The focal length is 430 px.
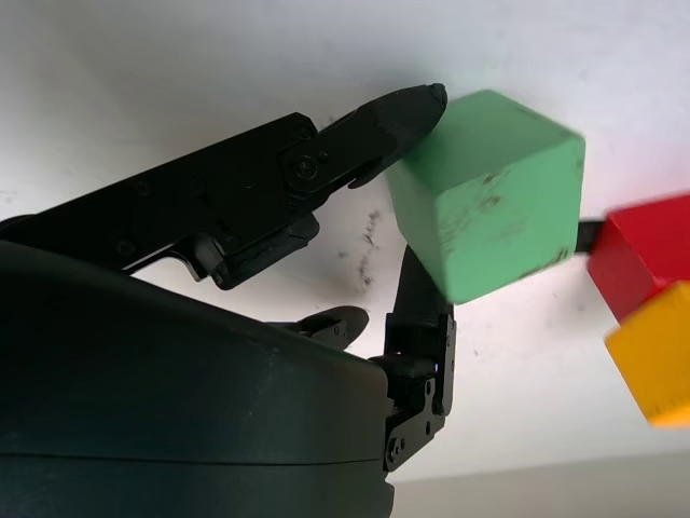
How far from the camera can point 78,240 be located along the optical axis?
0.227ft

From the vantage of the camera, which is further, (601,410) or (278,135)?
(601,410)

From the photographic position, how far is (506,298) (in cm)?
26.1

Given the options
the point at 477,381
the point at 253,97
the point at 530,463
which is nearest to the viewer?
the point at 253,97

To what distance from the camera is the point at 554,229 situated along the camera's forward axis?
0.129 m

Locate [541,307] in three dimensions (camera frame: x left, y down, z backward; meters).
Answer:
(-0.122, 0.030, -0.274)

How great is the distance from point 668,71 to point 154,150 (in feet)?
0.623

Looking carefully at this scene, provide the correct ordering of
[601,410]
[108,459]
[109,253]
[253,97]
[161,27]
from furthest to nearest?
[601,410]
[253,97]
[161,27]
[109,253]
[108,459]

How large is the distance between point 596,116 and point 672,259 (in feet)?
0.247

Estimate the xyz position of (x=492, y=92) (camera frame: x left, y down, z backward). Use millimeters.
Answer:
(-48, -59, -147)

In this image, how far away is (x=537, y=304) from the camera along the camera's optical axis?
272 mm

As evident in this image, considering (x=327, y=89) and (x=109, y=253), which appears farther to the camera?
(x=327, y=89)

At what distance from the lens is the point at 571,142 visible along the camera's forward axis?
10.7 centimetres

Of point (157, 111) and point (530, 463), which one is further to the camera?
point (530, 463)

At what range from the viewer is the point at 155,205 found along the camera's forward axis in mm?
76

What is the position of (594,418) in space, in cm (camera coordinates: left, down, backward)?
(-27.8, 18.3, -48.6)

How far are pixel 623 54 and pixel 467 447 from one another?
1.648ft

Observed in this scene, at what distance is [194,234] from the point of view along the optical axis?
8.0 cm

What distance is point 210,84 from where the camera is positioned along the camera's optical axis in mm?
139

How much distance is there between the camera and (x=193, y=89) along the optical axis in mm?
139

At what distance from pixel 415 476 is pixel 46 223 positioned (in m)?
0.676

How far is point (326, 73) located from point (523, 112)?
6.4cm

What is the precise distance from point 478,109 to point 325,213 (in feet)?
0.266
